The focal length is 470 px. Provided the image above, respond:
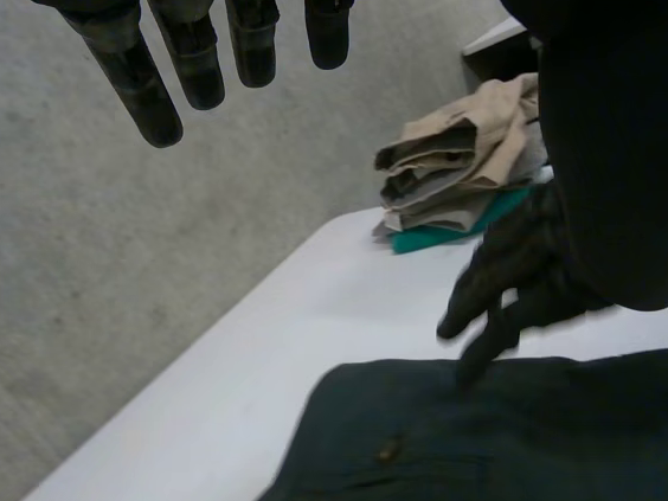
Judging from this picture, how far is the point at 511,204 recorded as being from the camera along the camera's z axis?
0.584 m

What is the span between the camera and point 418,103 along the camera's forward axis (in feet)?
4.518

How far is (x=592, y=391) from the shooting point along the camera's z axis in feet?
0.998

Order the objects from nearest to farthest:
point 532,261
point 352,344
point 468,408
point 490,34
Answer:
1. point 532,261
2. point 468,408
3. point 352,344
4. point 490,34

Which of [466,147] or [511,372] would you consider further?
[466,147]

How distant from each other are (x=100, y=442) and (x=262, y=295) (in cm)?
31.4

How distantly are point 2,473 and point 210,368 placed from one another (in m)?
0.258

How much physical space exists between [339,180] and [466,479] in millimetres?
839

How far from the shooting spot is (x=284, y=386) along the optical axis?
19.90 inches

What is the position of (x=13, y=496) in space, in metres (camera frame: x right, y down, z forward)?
(-0.381, 0.293, 0.561)

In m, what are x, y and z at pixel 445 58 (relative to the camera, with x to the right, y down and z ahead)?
(0.378, -0.648, 1.547)

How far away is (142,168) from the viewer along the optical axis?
723 mm

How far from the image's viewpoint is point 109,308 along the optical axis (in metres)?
0.665

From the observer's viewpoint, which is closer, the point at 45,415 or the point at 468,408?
the point at 468,408

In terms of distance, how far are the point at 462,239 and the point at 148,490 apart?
1.521 ft

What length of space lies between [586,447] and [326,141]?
34.40 inches

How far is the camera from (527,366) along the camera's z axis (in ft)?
1.157

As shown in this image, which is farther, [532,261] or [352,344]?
[352,344]

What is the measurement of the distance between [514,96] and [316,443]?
0.482 m

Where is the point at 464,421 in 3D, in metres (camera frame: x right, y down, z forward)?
(0.092, 0.120, 0.327)

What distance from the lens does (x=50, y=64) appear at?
0.641 meters

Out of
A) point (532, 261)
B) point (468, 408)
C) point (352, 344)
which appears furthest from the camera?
point (352, 344)

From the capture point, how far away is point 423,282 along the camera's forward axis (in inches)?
22.45
